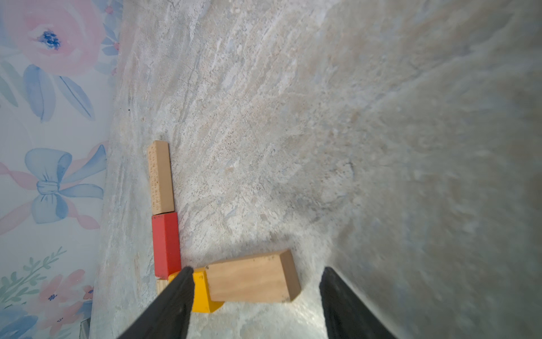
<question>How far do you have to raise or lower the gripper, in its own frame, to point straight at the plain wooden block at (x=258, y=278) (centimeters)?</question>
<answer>Go 2.2 centimeters down.</answer>
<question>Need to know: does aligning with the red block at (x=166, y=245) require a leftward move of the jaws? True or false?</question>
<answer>True.</answer>
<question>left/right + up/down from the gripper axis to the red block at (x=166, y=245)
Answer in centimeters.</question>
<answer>Go 9.3 centimeters left and 5.9 centimeters down.</answer>
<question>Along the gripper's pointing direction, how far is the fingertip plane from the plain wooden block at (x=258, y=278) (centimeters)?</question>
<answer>Estimated 1.5 centimeters.</answer>
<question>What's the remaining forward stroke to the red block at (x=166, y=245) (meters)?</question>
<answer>Around 0.074 meters forward.</answer>
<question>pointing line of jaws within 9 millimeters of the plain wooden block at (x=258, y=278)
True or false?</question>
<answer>False.</answer>
